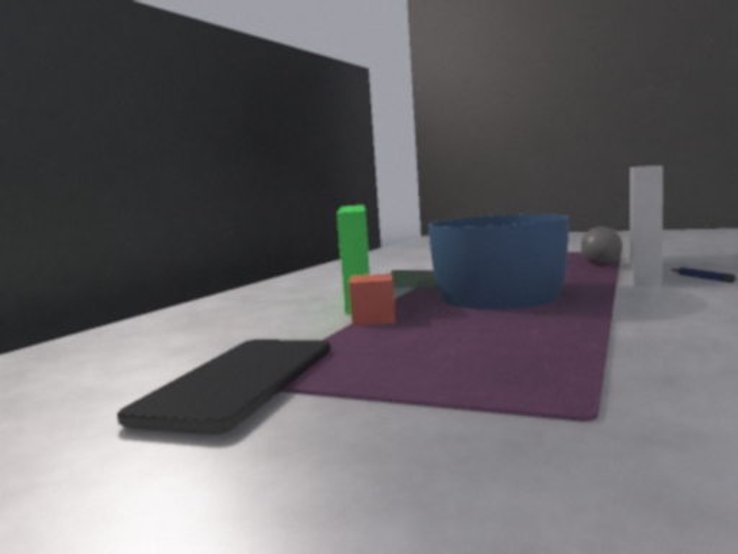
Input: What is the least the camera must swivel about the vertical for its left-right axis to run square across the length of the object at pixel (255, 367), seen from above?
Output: Around 19 degrees
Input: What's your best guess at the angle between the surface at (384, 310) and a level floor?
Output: Around 90 degrees
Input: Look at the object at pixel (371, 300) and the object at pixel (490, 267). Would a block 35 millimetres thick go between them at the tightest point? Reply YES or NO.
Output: YES
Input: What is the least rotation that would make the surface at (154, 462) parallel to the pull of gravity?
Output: Around 90 degrees
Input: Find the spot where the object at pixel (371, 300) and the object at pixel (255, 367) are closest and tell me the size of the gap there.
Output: Around 76 millimetres
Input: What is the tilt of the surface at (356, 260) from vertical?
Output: Around 0 degrees
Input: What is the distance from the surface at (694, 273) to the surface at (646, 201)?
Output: Around 114 millimetres
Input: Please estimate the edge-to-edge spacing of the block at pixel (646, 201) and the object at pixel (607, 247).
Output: Around 10 millimetres
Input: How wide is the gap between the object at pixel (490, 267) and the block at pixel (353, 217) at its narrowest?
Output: Around 65 millimetres
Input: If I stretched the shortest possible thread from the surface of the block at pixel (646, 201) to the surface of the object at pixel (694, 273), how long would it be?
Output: Around 12 millimetres
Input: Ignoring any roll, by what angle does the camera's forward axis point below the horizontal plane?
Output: Around 9 degrees
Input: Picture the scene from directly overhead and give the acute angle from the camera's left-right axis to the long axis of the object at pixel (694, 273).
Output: Around 73 degrees
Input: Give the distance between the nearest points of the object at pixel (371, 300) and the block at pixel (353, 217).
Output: Around 20 millimetres
